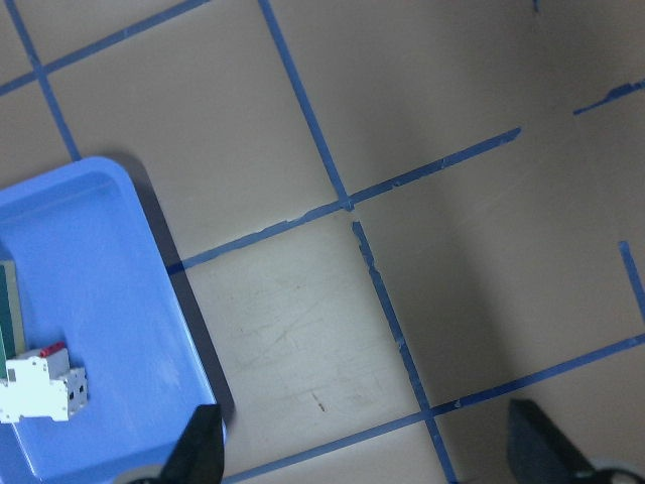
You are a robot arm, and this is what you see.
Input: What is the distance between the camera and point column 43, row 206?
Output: 0.48 metres
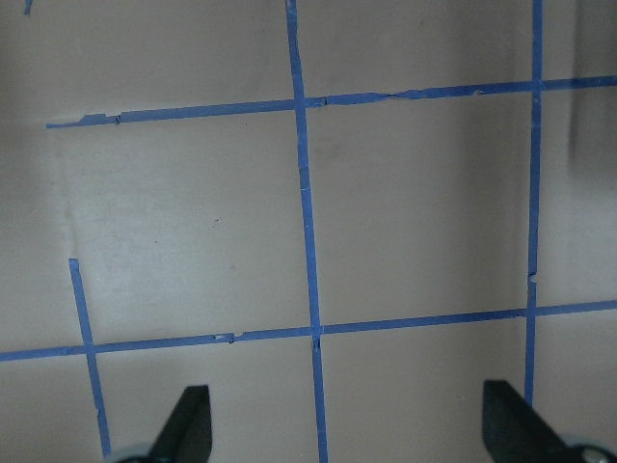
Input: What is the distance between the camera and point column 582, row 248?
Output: 0.48 metres
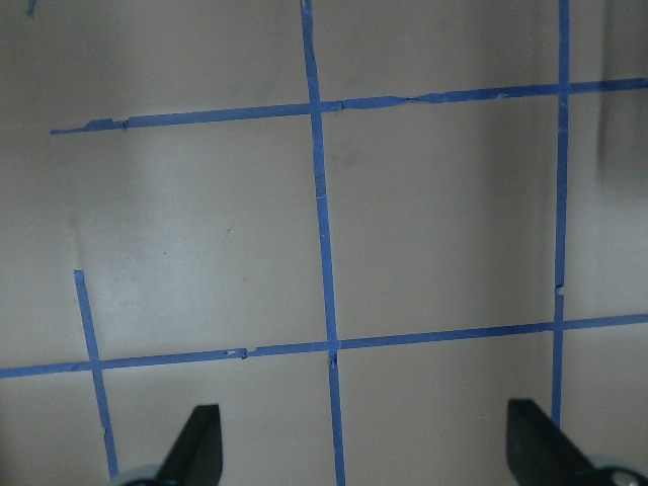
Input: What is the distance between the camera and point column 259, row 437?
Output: 0.51 metres
